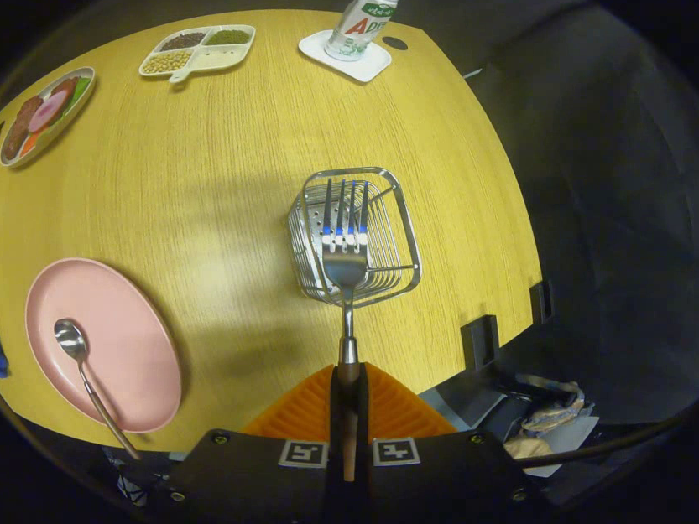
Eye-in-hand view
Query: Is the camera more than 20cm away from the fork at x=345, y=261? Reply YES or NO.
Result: NO
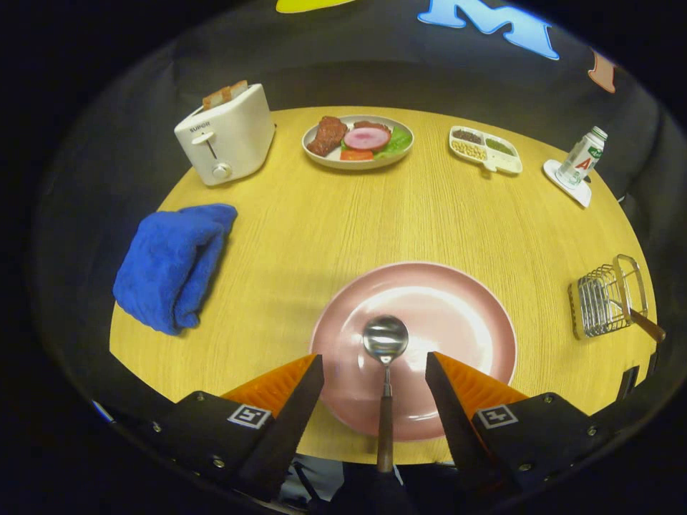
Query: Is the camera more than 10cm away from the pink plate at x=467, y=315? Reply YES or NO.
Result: YES
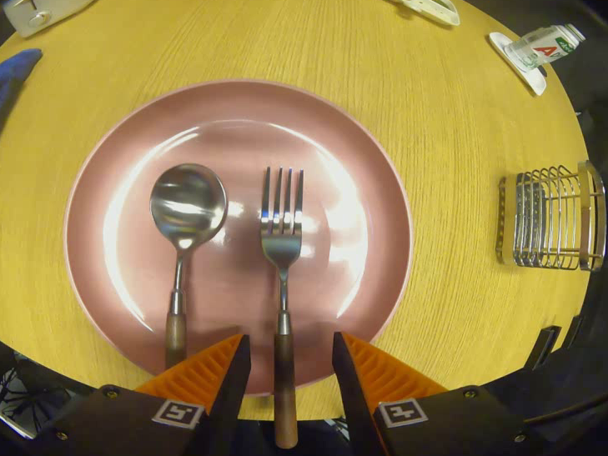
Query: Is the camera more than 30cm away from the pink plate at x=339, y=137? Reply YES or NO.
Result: NO
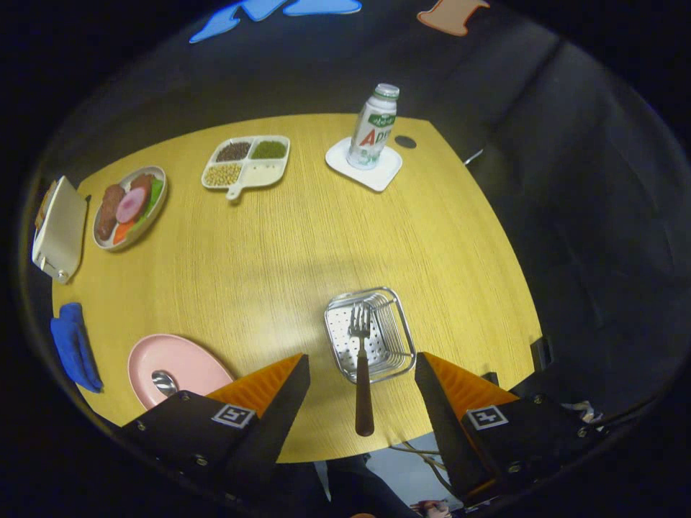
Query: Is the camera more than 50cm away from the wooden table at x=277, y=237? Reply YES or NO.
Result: NO
